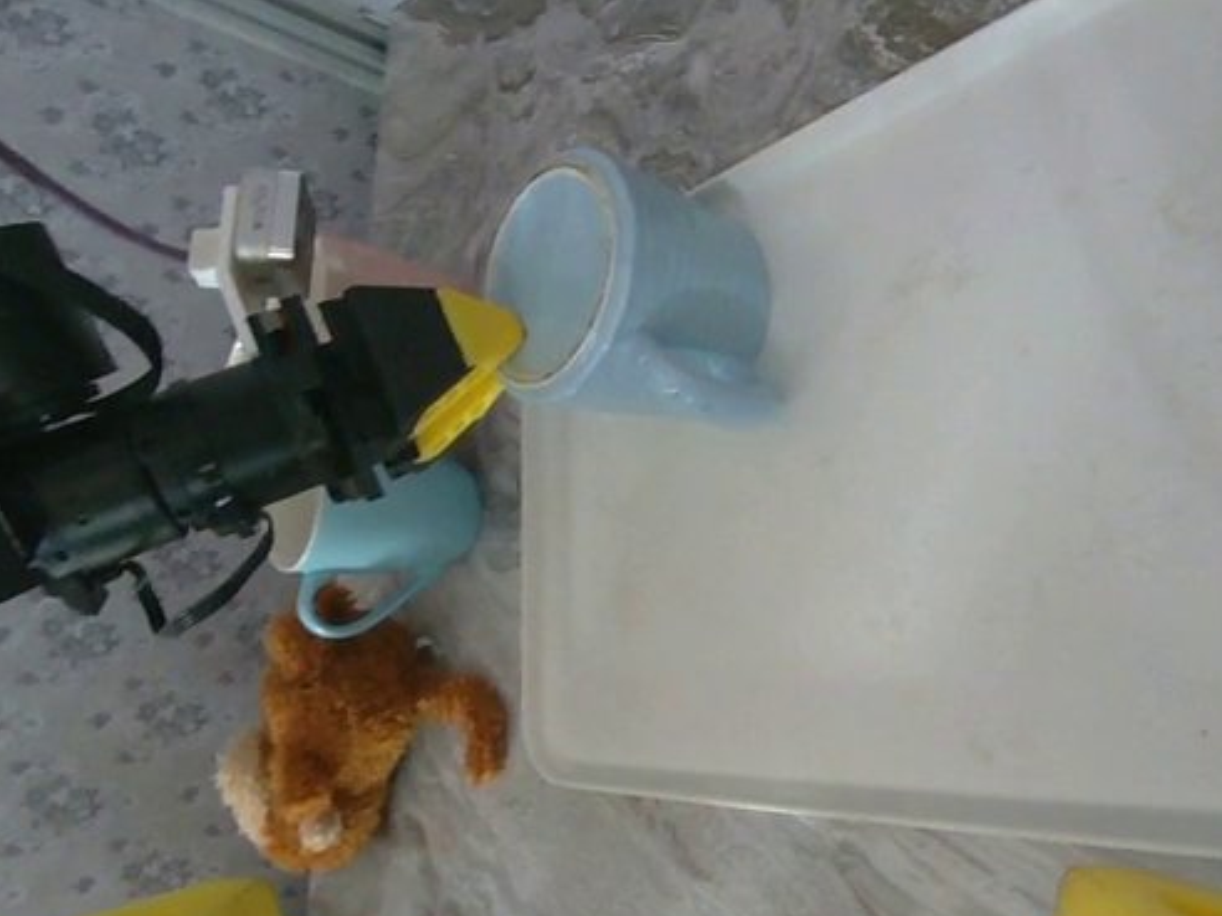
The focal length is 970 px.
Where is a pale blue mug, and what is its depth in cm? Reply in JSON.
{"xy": [637, 289], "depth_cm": 35.9}
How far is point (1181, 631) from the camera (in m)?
0.28
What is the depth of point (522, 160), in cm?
57.6
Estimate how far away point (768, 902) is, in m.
0.39
